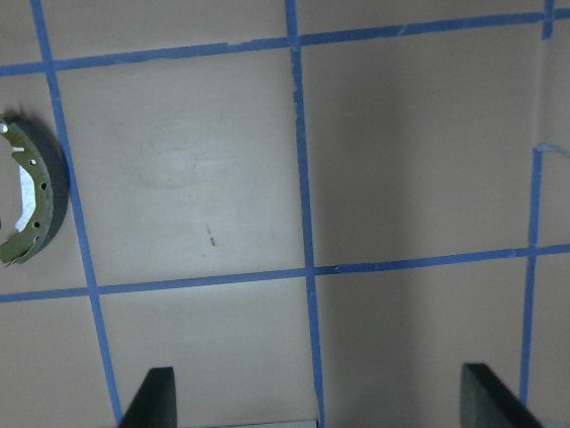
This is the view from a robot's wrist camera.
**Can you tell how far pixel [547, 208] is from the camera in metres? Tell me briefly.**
About 0.495 meters from the camera.

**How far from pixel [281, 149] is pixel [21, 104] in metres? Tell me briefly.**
Just about 0.260 meters.

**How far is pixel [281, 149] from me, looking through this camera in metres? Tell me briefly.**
Looks like 0.473 meters.

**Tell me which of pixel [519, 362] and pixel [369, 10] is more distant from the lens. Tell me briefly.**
It would be pixel [519, 362].

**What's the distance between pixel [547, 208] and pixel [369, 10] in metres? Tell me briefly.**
Best guess: 0.276 meters.

